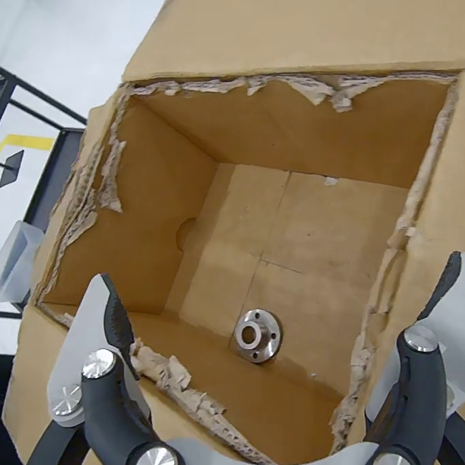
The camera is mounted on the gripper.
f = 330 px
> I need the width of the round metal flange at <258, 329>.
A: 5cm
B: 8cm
A
